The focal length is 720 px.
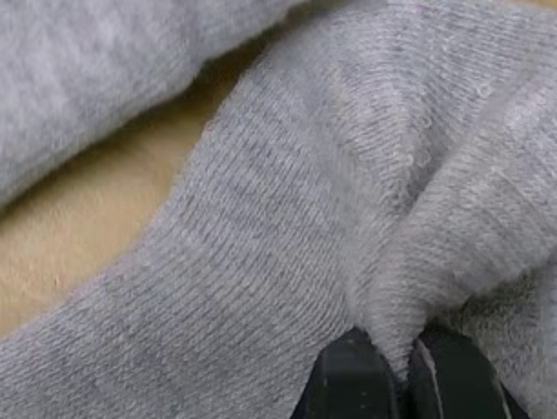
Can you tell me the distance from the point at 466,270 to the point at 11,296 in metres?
0.070

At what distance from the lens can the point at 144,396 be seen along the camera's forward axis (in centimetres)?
10.1

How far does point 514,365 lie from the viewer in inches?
3.91

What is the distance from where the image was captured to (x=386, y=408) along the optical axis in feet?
0.234

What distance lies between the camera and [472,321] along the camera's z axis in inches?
3.83

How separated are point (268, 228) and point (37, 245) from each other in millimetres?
38

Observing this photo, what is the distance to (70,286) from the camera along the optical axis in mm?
112

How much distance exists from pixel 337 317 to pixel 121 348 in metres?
0.031

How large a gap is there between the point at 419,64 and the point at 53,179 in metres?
0.059

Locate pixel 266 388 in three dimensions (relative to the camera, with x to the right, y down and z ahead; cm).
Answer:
(-0.2, 2.6, 10.1)

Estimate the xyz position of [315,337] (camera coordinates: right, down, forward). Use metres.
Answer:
(0.005, 0.018, 0.101)

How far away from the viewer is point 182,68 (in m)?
0.108

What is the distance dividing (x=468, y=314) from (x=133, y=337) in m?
0.047

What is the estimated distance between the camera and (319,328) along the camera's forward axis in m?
0.101

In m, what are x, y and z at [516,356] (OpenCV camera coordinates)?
(0.034, 0.021, 0.099)

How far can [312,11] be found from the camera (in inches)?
4.30

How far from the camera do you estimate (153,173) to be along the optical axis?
0.114m

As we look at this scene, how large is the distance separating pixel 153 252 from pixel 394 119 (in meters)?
0.039
